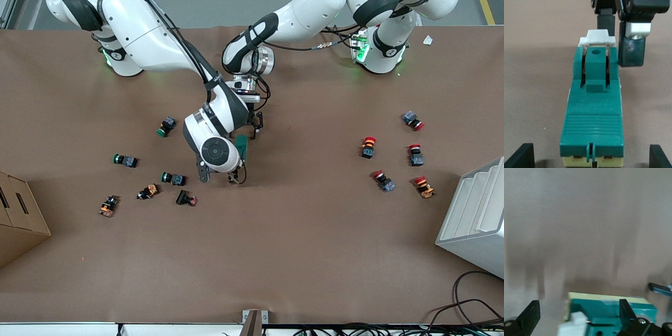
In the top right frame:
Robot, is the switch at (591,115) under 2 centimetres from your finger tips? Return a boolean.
False
